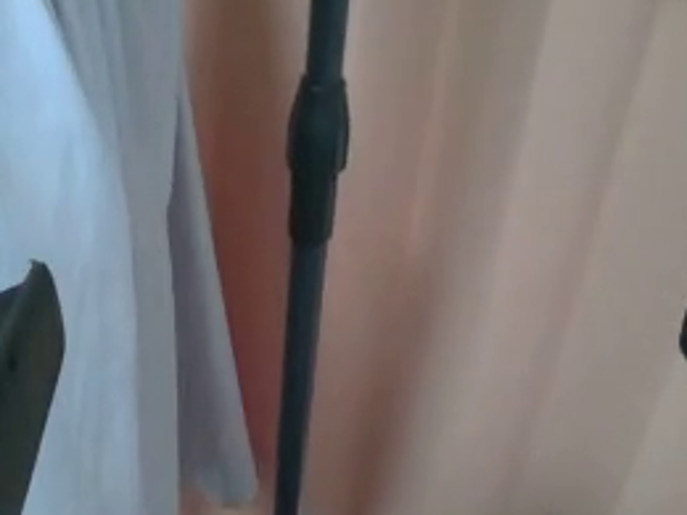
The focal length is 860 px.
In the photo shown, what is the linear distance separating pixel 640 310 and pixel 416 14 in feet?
1.16

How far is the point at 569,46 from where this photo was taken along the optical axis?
666 millimetres

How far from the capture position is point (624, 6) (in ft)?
2.13

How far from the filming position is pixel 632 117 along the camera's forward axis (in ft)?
2.29

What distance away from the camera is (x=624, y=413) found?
88.2 centimetres

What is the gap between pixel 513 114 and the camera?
696 mm

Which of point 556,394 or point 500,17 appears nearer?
point 500,17

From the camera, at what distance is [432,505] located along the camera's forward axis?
0.97 meters

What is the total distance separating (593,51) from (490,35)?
0.08 metres

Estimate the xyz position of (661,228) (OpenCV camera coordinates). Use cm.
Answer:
(27.4, -2.3, 75.8)

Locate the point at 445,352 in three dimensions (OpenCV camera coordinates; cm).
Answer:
(9.8, 9.4, 83.7)

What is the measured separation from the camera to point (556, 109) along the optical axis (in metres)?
0.69

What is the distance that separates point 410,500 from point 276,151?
459 millimetres

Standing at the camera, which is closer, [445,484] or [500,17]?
[500,17]

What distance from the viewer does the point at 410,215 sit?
0.75 meters

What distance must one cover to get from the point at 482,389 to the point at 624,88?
327 mm

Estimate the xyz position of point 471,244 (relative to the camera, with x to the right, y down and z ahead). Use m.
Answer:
(0.112, -0.010, 0.765)

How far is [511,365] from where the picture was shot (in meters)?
0.85

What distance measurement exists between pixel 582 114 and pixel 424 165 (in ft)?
0.42

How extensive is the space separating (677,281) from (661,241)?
0.161 feet
